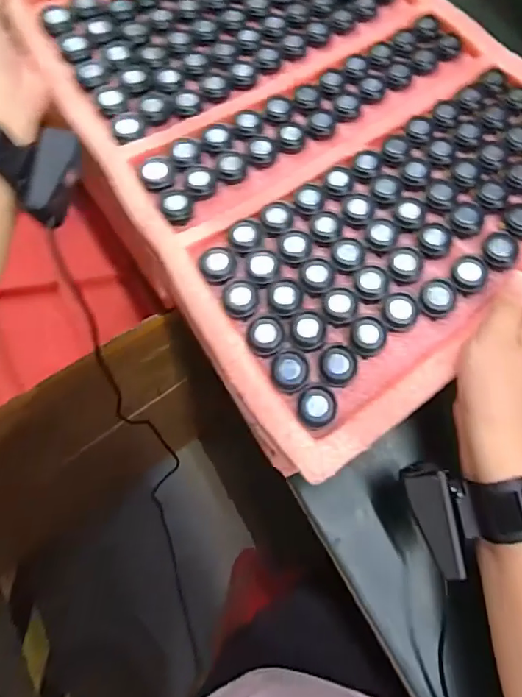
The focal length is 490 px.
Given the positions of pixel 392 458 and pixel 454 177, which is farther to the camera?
pixel 392 458

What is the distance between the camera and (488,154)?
37.1 centimetres

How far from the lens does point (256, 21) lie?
1.469ft

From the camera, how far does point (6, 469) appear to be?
586 millimetres

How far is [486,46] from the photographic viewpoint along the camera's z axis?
405 mm

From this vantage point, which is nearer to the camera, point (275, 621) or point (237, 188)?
point (237, 188)

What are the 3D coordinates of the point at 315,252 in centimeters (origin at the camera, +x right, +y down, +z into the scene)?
(4.5, -8.0, 38.9)

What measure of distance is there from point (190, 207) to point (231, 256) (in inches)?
2.35

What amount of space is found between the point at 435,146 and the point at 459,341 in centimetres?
17.8

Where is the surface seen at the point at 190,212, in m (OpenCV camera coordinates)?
(-0.057, -0.116, 0.403)

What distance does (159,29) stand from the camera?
17.50 inches

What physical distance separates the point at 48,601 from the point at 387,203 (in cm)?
114.7

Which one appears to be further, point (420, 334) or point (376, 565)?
point (376, 565)

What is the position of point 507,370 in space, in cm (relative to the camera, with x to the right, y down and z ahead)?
(15.9, 1.3, 30.0)

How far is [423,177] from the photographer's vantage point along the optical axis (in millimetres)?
378

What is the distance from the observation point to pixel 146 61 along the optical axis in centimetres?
43.2

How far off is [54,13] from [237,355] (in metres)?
0.35

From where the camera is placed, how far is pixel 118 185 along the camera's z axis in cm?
39.7

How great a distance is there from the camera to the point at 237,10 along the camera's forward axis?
45.3 centimetres

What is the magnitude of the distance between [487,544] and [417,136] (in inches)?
12.57

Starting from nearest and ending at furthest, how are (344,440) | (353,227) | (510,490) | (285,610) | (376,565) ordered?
(510,490) → (344,440) → (353,227) → (376,565) → (285,610)

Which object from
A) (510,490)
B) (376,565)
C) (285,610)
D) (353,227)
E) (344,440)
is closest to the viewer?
(510,490)

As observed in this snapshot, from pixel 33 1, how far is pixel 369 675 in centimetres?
68.5
